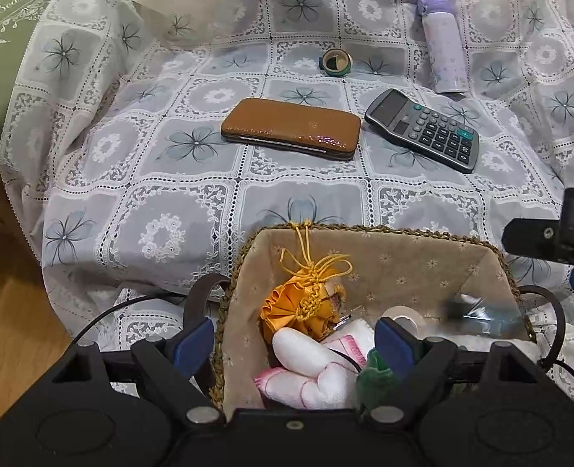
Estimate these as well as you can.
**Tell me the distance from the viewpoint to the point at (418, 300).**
In camera coordinates, the point at (418, 300) has a depth of 28.7 centimeters.

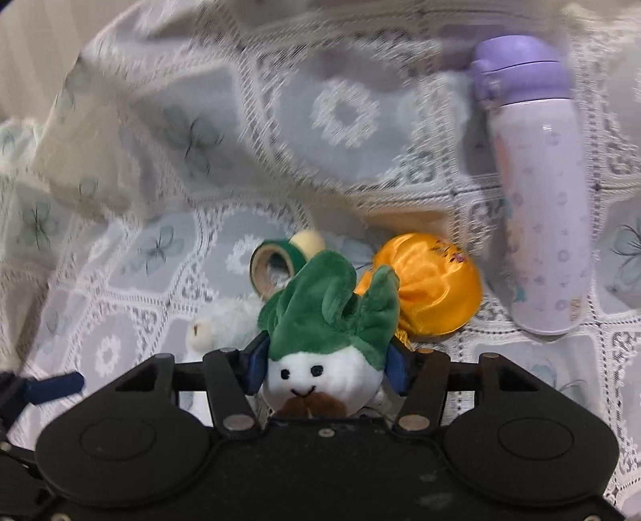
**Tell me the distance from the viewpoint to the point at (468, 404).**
In camera coordinates, the point at (468, 404) has a depth of 15.9 centimeters.

